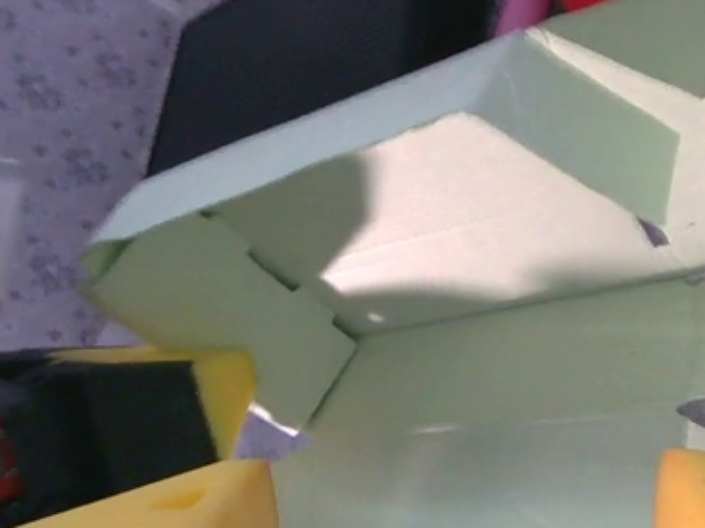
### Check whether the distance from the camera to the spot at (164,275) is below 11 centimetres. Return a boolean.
False

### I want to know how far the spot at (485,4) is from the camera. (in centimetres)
About 45.7 centimetres from the camera.

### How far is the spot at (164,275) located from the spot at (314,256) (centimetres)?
I'd say 4.8 centimetres.

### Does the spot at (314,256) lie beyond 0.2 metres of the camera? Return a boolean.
True

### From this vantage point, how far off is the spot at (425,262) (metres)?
0.247 metres, roughly.

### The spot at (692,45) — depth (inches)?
It's 5.7 inches away.

